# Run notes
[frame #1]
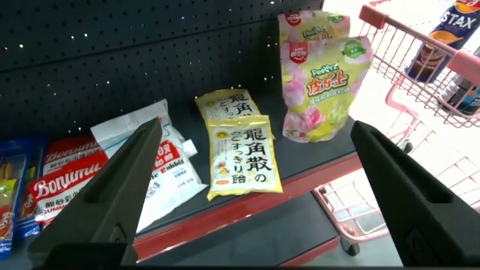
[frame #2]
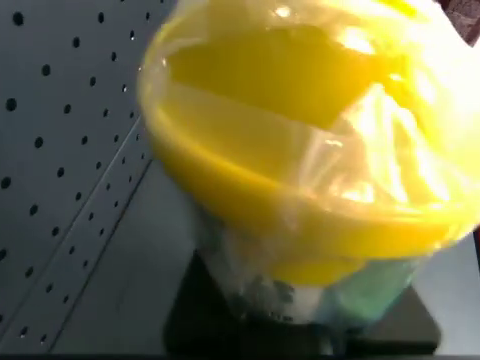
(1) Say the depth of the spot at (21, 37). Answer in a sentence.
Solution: The distance between the camera and the spot at (21, 37) comes out to 15.1 cm.
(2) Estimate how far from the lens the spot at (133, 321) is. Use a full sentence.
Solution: The spot at (133, 321) has a depth from the camera of 22.2 cm.
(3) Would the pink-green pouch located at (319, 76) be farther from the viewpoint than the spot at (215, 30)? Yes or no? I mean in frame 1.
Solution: no
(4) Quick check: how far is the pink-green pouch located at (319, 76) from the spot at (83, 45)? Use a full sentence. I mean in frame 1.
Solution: Measured point to point, the pink-green pouch located at (319, 76) and the spot at (83, 45) are 42.5 cm apart.
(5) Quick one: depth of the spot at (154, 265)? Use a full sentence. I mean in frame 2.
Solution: The camera sees the spot at (154, 265) at a depth of 24.6 cm.
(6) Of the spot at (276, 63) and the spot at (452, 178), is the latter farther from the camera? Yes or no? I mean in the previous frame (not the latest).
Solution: yes
